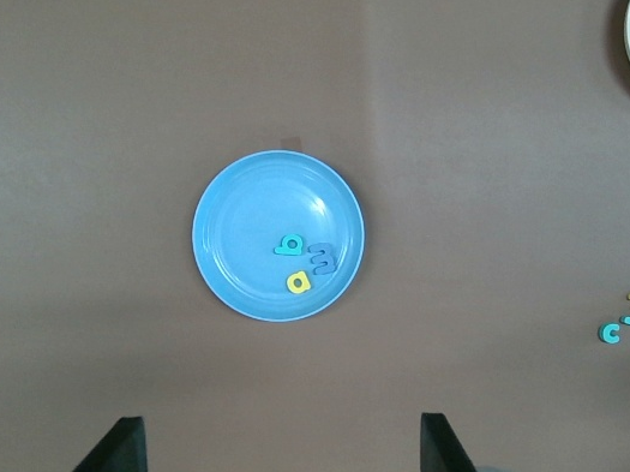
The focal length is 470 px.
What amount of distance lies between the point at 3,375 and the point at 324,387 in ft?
1.283

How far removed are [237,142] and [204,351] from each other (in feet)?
0.836

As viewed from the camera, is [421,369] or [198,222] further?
[421,369]

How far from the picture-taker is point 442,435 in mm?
130

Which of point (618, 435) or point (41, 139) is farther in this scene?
point (618, 435)

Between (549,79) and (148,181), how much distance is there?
0.498 meters

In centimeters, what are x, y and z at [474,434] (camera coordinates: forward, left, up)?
(58.0, -20.2, -25.1)

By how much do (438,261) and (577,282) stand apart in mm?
180

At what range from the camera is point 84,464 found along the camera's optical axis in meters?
0.117

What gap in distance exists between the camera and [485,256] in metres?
0.571

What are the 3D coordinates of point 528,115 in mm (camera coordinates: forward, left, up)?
(566, -259, 146)

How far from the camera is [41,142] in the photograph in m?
0.545

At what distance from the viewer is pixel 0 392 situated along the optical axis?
1.821ft

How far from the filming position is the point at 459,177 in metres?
0.566

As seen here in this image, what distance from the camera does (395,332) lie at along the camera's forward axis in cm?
57.1

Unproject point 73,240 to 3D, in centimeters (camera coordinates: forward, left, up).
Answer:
(55.1, 28.8, -0.6)

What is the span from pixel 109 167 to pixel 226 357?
0.872ft

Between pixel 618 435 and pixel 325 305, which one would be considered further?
pixel 618 435

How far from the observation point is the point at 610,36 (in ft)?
1.856

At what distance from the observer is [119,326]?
0.558 meters

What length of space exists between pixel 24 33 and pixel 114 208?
22.5 cm
